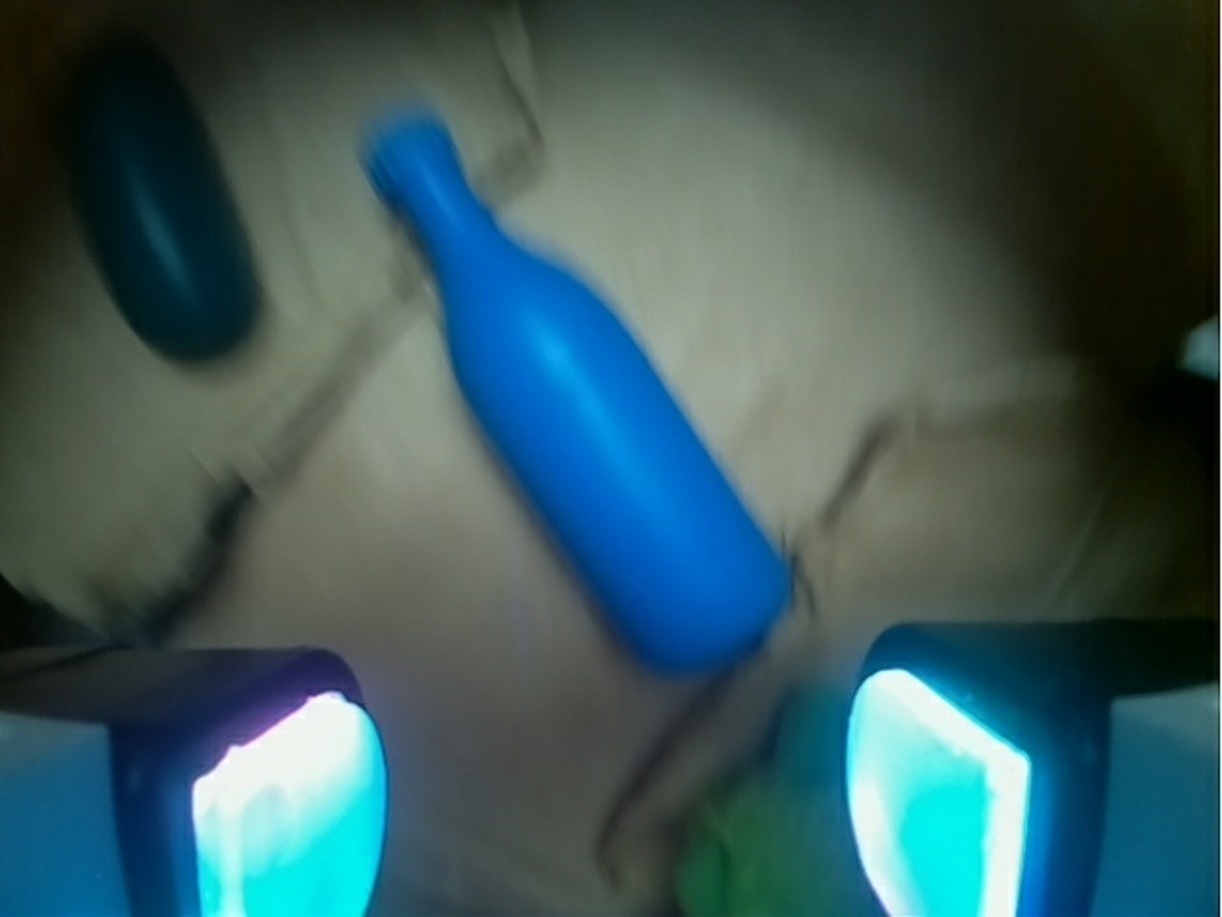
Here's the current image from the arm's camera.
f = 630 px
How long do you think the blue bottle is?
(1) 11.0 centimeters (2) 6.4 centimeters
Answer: (1)
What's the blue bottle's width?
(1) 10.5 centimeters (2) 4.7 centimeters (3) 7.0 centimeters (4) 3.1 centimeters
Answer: (4)
